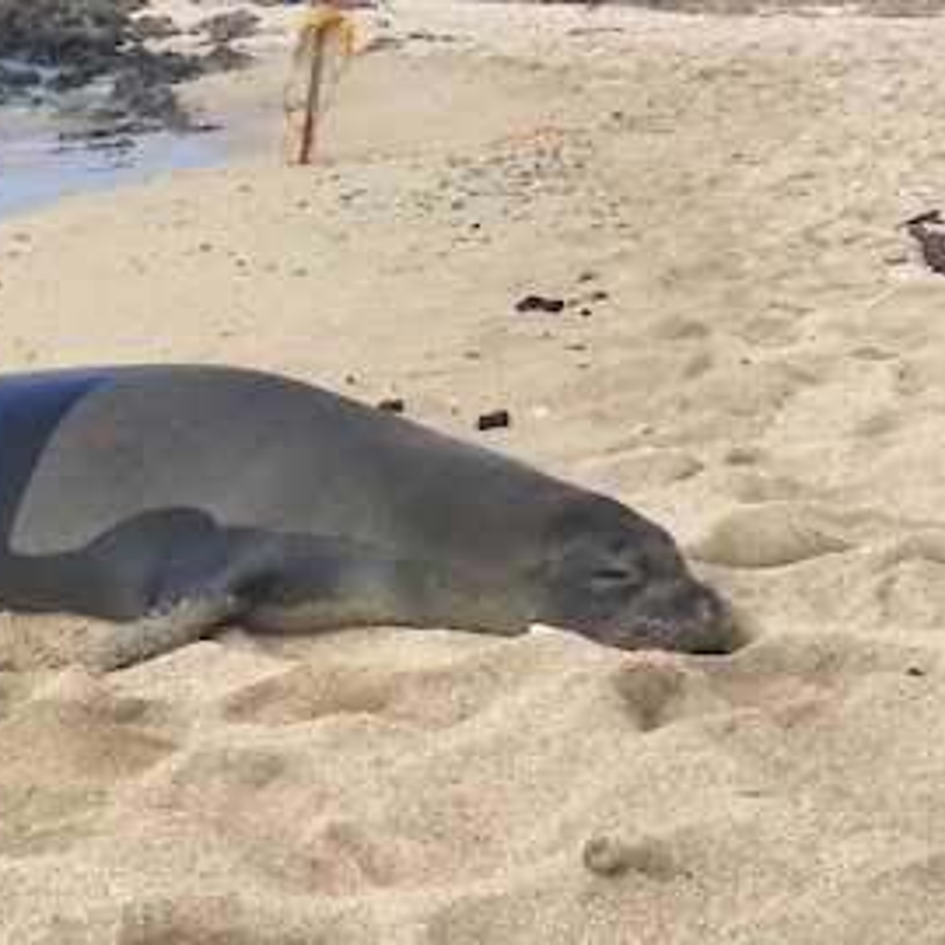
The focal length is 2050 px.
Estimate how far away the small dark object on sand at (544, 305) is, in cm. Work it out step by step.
Opposite edges: (516, 303), (567, 305)
Physical span ≈ 17.8 cm
Span in the image = √((567 - 516)² + (305 - 303)²) = 51 px
Depth = focal length × physical span / span in the image = 2050 × 17.8 / 51 = 715.5 cm
